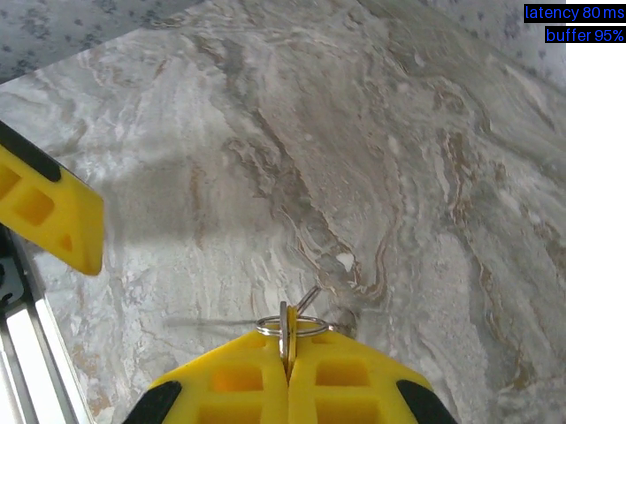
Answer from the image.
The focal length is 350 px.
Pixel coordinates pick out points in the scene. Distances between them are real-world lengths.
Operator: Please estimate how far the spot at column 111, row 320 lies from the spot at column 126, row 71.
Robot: ~38.0 cm
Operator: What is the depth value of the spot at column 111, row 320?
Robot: Roughly 35.8 cm.
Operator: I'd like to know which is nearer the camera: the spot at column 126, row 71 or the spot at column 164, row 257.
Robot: The nearer one is the spot at column 164, row 257.
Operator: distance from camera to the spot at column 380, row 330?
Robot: Looks like 35.0 cm.
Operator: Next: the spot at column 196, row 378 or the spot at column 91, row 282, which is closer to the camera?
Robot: The spot at column 196, row 378 is closer.
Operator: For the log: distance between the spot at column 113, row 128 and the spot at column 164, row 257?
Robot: They're about 21.6 cm apart.
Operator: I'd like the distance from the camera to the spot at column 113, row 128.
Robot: 47.8 cm, roughly.
